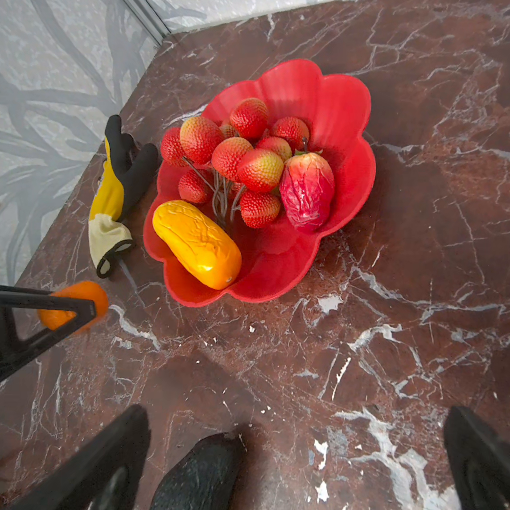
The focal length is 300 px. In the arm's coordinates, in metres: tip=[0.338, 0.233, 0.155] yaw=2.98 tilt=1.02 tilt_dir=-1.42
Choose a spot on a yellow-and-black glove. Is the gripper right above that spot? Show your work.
Yellow-and-black glove: at (127, 177)
Going straight down, the gripper lands at: (382, 415)
Error right in the picture ≈ -0.305 m
Error up in the picture ≈ 0.279 m
Picture right, in the arm's axes = (cos(yaw), sin(yaw)) = (cos(2.98), sin(2.98)) = (-0.987, 0.161)
Picture up, in the arm's axes = (-sin(yaw), cos(yaw)) = (-0.161, -0.987)
Move = error right * picture right + error up * picture up = -0.305 * (-0.987, 0.161) + 0.279 * (-0.161, -0.987) = (0.256, -0.324) m
Goal = tip + move = (0.338, 0.233) + (0.256, -0.324) = (0.594, -0.091) m
Length of the move = sqrt(0.256^2 + (-0.324)^2) = 0.413 m
Lined up (within 0.02 m)? 0.413 >= 0.02, so no
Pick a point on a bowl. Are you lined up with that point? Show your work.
Bowl: at (329, 101)
Going straight down, the gripper lands at: (382, 415)
Error right in the picture ≈ -0.006 m
Error up in the picture ≈ 0.255 m
Picture right, in the arm's axes = (cos(yaw), sin(yaw)) = (cos(2.98), sin(2.98)) = (-0.987, 0.161)
Picture up, in the arm's axes = (-sin(yaw), cos(yaw)) = (-0.161, -0.987)
Move = error right * picture right + error up * picture up = -0.006 * (-0.987, 0.161) + 0.255 * (-0.161, -0.987) = (-0.035, -0.253) m
Goal = tip + move = (0.338, 0.233) + (-0.035, -0.253) = (0.303, -0.020) m
Length of the move = sqrt((-0.035)^2 + (-0.253)^2) = 0.255 m
Lined up (within 0.02 m)? 0.255 >= 0.02, so no
